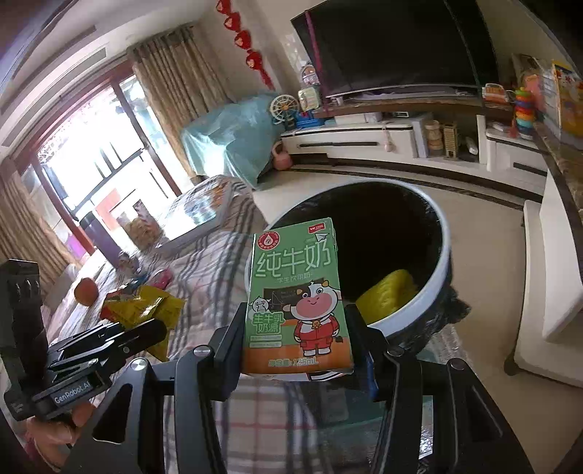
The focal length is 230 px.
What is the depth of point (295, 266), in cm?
11.2
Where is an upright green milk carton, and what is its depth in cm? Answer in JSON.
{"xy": [297, 303], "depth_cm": 9.8}
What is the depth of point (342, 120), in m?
1.274
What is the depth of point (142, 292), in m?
0.156
